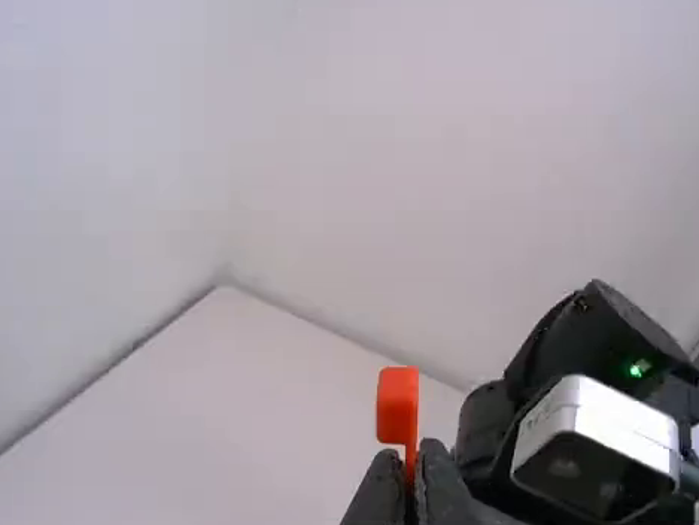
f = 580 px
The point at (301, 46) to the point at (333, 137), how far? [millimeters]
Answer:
146 millimeters
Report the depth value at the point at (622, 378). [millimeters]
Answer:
259 millimeters
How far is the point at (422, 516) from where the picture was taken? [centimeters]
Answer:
7.0 centimeters
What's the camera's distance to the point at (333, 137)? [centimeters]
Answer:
94.9 centimeters
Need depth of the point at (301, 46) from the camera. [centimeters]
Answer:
91.5 centimeters
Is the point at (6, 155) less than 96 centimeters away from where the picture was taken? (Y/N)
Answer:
Y
